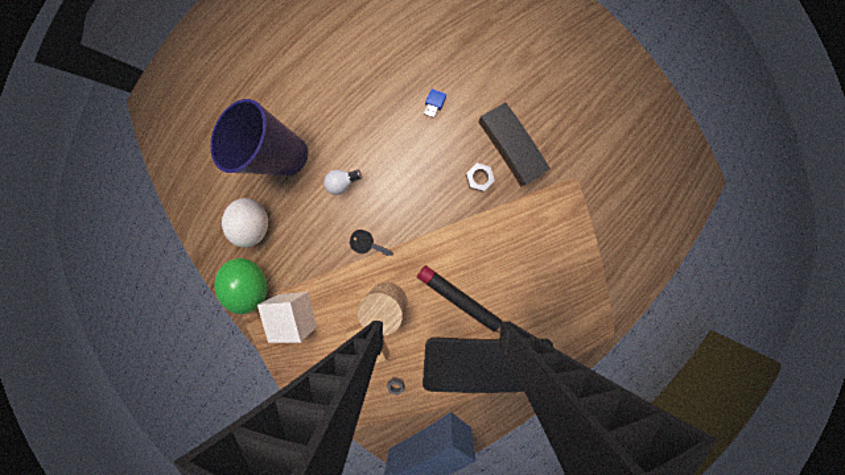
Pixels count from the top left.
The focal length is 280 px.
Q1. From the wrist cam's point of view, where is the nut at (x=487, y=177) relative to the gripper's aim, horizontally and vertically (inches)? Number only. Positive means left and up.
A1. [-2.2, 4.2]

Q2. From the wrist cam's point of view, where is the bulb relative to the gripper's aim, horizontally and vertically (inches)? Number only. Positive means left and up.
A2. [3.7, 4.0]

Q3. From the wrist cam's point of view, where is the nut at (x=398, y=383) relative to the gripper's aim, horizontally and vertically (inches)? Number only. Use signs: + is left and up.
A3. [1.6, -5.1]

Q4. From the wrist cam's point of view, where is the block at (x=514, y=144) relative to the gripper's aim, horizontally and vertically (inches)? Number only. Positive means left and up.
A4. [-3.2, 5.5]

